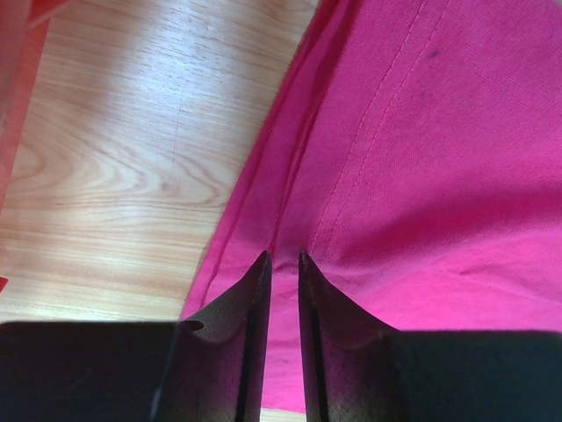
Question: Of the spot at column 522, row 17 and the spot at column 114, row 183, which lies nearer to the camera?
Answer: The spot at column 522, row 17, I think.

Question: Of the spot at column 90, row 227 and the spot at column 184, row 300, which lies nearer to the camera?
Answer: The spot at column 90, row 227, I think.

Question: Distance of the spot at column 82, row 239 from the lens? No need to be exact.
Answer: That's 0.15 metres.

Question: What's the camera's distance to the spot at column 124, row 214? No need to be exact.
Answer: 0.14 metres or so.

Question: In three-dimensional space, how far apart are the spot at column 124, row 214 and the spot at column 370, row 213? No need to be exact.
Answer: About 0.10 metres, straight-line.

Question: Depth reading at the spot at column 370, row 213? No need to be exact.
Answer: About 0.14 metres from the camera.

